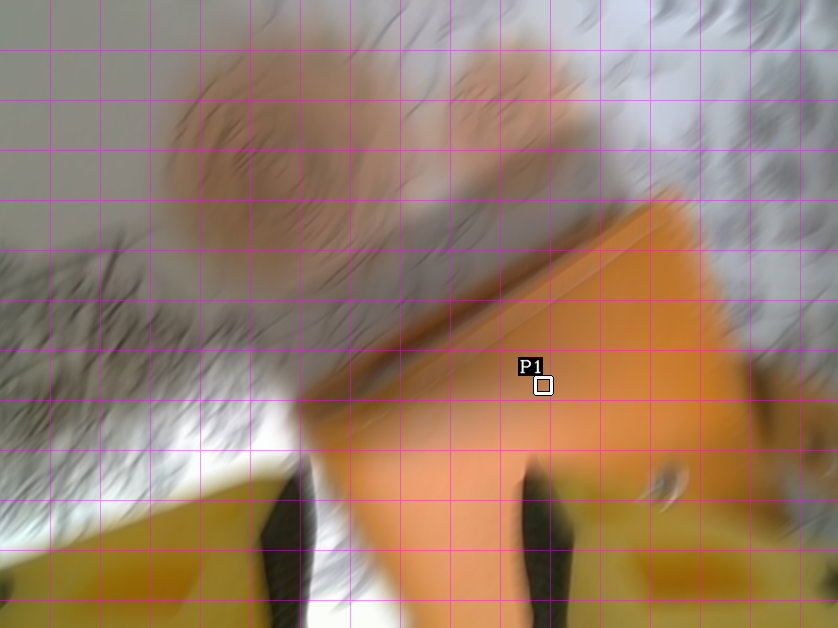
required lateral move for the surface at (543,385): Right
